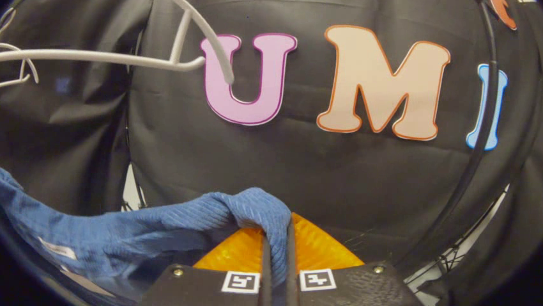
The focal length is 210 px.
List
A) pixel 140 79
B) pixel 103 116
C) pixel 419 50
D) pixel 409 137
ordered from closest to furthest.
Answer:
1. pixel 419 50
2. pixel 409 137
3. pixel 103 116
4. pixel 140 79

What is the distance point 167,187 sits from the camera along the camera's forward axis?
27.83 inches

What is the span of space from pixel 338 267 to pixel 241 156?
1.757 ft

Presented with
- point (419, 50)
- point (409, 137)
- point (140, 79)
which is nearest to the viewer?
point (419, 50)

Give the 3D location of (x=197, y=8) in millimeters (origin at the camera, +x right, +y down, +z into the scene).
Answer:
(-264, -551, 490)

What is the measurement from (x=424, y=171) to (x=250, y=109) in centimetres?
55.4

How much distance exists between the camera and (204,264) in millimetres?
85

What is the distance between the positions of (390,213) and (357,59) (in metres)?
0.523

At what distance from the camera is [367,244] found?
0.600 metres

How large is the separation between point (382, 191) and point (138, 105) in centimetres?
91.4

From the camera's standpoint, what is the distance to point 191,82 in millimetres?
569

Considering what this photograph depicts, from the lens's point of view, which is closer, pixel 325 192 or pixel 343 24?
pixel 343 24

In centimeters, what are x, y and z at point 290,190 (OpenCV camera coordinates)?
(5.7, 12.7, 59.4)

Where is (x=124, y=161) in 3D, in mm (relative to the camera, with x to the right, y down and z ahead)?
(-600, 59, 676)

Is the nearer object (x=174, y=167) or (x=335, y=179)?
(x=335, y=179)

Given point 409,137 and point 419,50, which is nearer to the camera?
point 419,50

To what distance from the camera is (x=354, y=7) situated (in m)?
0.371

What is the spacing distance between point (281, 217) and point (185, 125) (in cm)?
58.7

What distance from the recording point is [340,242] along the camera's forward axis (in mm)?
618

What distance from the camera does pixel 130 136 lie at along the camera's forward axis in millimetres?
680

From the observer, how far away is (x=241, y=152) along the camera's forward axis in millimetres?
594

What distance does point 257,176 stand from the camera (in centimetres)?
60.5
